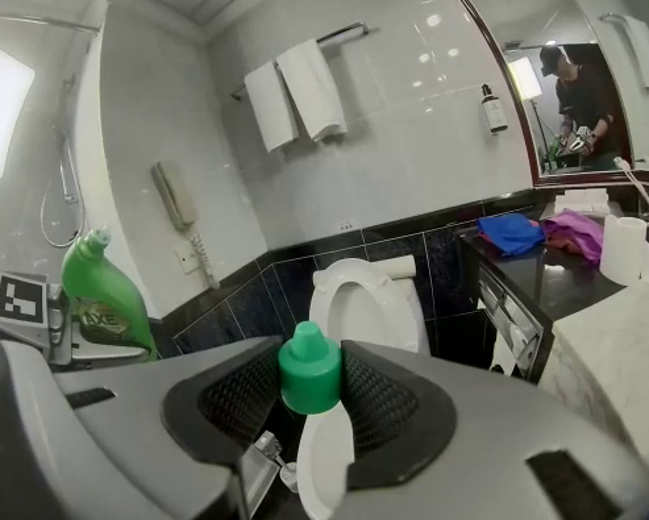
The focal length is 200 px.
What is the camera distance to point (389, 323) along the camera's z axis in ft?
1.91

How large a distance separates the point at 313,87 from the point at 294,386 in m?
0.78

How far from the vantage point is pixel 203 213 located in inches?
24.37

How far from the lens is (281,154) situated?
2.445 feet

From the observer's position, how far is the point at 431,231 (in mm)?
701

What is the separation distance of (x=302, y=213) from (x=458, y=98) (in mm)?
755

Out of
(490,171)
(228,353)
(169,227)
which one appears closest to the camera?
(228,353)

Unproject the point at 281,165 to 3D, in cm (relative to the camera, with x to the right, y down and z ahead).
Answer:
(-18.1, -39.7, 76.3)

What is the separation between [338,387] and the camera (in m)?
0.10

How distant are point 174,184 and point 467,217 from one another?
3.239 ft

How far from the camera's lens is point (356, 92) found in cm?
58.0

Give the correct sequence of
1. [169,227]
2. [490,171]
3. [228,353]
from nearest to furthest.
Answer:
[228,353], [169,227], [490,171]

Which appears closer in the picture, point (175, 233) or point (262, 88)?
point (175, 233)

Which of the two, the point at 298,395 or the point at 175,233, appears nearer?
the point at 298,395

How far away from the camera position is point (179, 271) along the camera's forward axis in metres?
0.52

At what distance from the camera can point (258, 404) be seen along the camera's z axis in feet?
0.28

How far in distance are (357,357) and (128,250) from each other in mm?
603

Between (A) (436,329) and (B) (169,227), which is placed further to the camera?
(A) (436,329)

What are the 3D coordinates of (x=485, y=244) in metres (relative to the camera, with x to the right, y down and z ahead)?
(0.477, -0.035, 0.506)

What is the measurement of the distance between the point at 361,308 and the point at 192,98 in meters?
1.07

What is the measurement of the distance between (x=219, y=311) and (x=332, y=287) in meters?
0.40

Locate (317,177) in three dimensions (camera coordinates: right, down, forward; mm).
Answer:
(-24, -328, 743)

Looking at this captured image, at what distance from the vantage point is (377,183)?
693 mm
